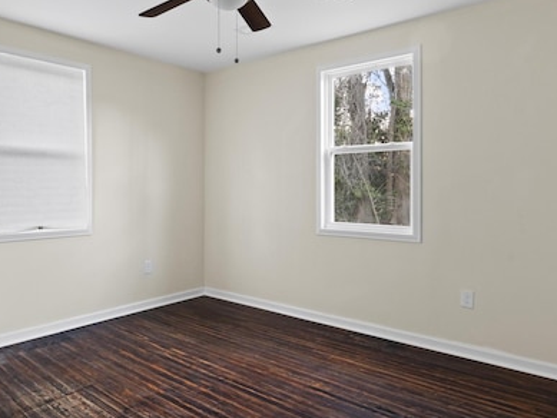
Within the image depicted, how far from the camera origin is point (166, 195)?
461cm

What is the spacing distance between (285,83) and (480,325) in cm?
263

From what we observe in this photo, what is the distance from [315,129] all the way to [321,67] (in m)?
0.55

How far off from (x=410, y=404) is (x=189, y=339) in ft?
5.73

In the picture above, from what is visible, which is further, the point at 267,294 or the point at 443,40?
the point at 267,294

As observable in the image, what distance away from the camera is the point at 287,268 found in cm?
434

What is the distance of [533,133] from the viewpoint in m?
3.00

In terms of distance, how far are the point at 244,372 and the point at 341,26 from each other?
2708 millimetres

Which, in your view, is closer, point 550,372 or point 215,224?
point 550,372

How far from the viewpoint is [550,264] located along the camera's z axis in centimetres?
298

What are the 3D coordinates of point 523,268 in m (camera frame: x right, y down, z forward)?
(1.62, 0.39, 3.08)

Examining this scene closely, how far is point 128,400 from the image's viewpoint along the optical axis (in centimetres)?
258

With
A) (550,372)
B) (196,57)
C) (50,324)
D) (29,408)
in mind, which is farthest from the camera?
(196,57)

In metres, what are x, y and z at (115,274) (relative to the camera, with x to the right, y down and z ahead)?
(-1.54, 0.61, 4.15)

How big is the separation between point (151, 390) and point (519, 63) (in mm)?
3159

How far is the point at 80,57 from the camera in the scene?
3765mm

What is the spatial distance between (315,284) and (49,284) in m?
2.30

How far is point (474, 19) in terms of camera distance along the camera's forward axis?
10.4ft

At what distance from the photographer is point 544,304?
301 cm

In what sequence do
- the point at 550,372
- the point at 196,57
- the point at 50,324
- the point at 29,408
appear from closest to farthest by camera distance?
the point at 29,408 < the point at 550,372 < the point at 50,324 < the point at 196,57

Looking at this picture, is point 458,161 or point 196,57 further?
point 196,57

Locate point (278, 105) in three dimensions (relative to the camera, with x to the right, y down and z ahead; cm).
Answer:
(-1, -102, 432)

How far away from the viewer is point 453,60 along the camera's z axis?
3.29m
